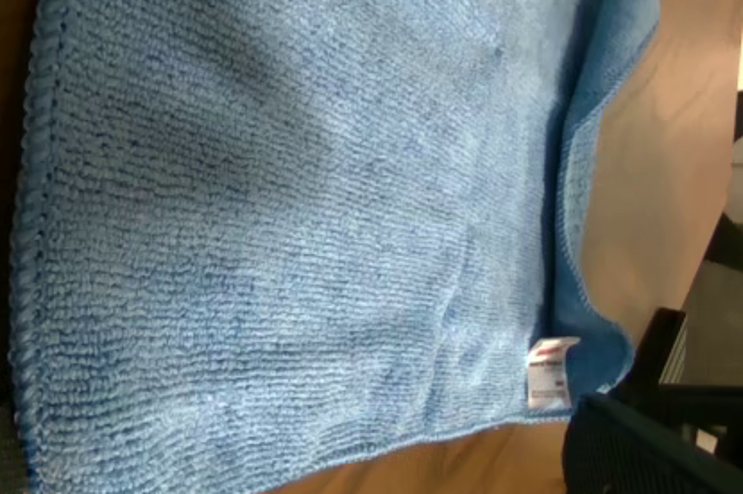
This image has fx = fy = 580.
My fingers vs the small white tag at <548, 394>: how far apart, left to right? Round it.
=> 0.12 meters to the right
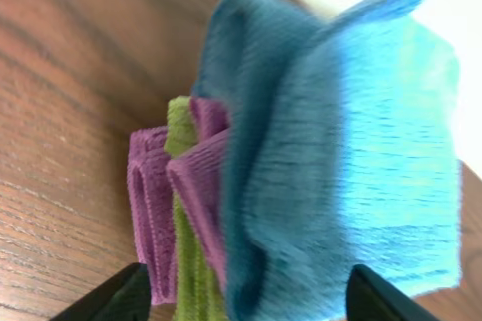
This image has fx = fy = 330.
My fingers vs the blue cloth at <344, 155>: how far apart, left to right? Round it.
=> 0.03 meters to the right
